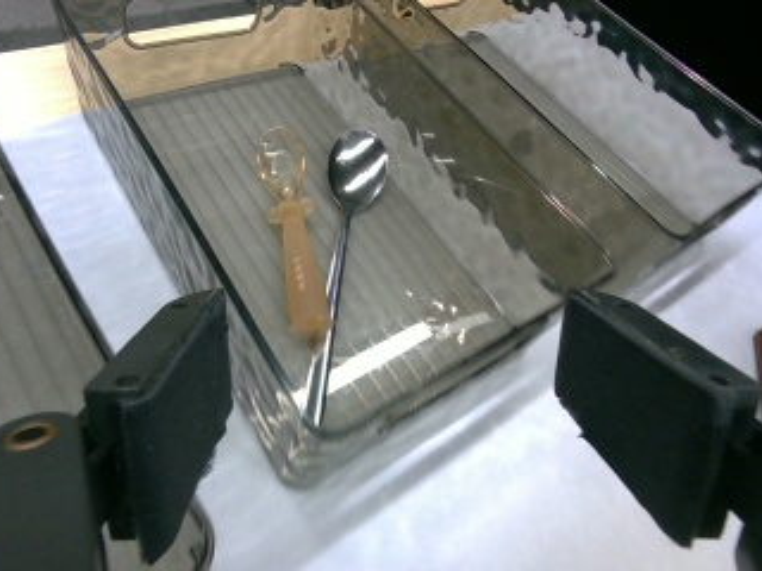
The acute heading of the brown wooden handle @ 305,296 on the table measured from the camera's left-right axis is 79 deg.
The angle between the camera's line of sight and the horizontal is 53 deg.
